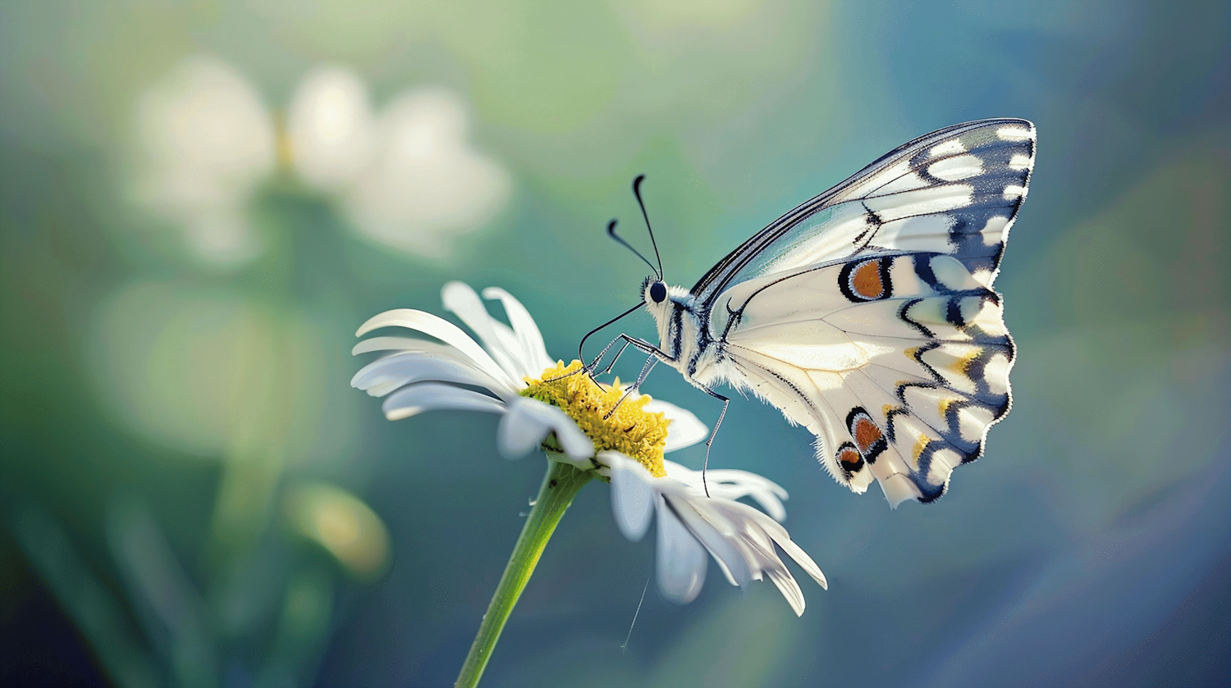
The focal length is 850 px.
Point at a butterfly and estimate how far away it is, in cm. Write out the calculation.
Position in the image: (867, 312)
Endpoints: (711, 434), (1033, 164)
Apparent span = √((1033 − 711)² + (434 − 164)²) = 420 px
Real span ≈ 4.9 cm
Depth = focal length × real span ÷ apparent span = 850 × 4.9 ÷ 420 = 9.9 cm
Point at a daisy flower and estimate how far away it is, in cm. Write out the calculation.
Position in the image: (588, 437)
Endpoints: (377, 315), (824, 585)
Apparent span = √((824 − 377)² + (585 − 315)²) = 522 px
Real span ≈ 4.9 cm
Depth = focal length × real span ÷ apparent span = 850 × 4.9 ÷ 522 = 8.0 cm
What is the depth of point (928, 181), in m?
0.10
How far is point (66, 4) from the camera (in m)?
0.12
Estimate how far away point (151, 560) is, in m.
0.12
